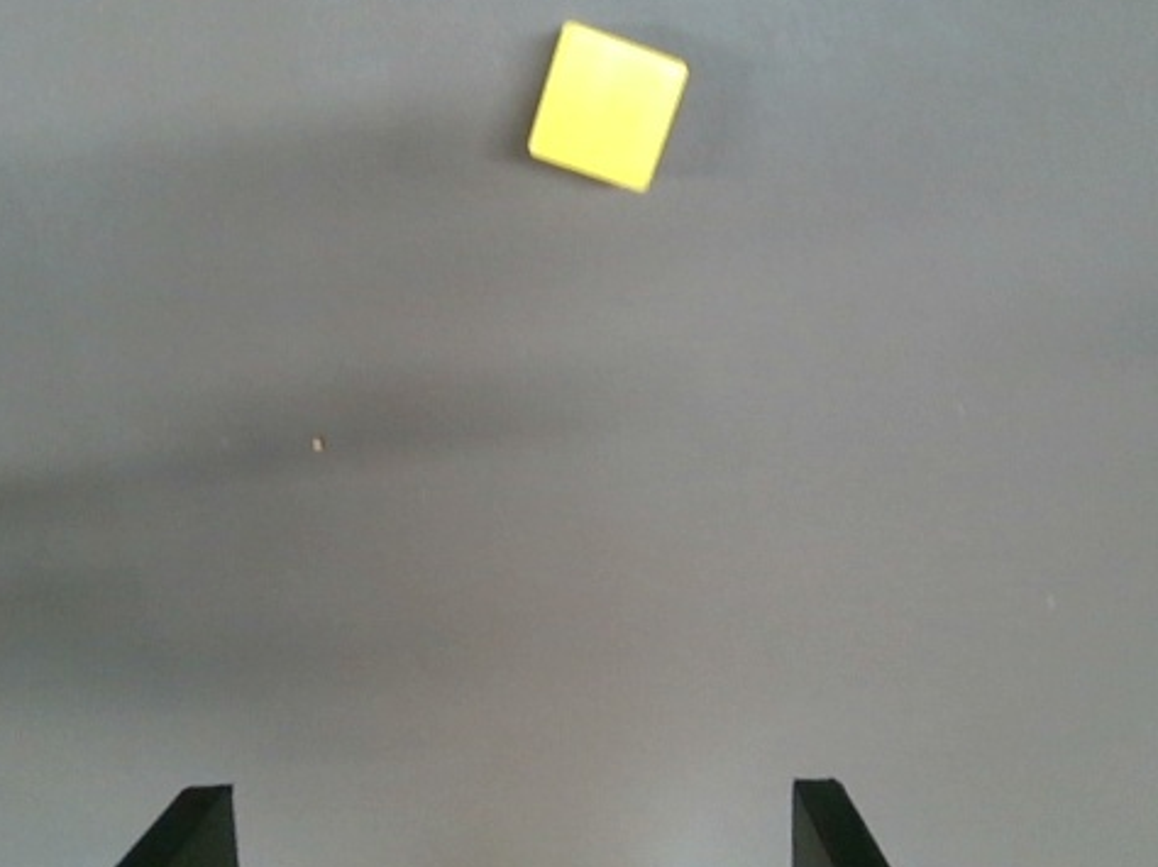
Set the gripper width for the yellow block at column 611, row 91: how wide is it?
50 mm.
